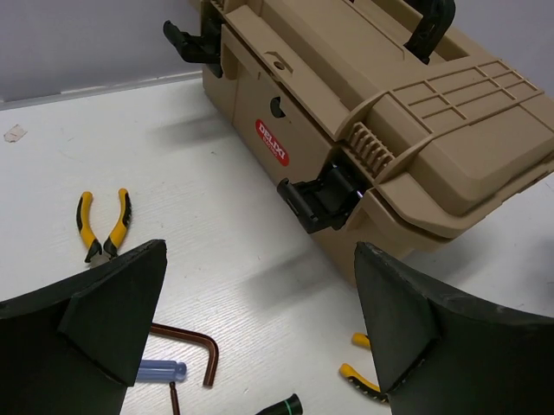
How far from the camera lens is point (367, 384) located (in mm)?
350

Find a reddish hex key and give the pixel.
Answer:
[195,338]

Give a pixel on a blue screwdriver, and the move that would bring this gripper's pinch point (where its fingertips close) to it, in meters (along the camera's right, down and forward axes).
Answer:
[160, 373], offset (-0.100, 0.139, 0.174)

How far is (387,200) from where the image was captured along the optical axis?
0.267 metres

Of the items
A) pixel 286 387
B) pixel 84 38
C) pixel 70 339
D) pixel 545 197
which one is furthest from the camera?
pixel 545 197

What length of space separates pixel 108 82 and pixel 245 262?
1.270 ft

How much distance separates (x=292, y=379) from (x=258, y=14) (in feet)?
1.272

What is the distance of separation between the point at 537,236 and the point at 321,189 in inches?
17.13

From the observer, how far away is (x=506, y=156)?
10.50 inches

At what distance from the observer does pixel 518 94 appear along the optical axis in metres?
0.329

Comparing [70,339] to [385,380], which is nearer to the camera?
[70,339]

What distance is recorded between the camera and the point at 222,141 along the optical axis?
0.516m

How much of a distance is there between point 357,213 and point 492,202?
4.21 inches

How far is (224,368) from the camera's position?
1.130 ft

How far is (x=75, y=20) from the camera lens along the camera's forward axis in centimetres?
46.4

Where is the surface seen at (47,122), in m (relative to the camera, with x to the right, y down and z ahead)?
(-0.315, -0.125, 0.474)

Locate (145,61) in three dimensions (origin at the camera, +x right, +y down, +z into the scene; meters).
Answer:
(-0.208, -0.248, 0.562)

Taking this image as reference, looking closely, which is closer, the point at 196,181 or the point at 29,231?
the point at 29,231

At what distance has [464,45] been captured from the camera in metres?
0.367
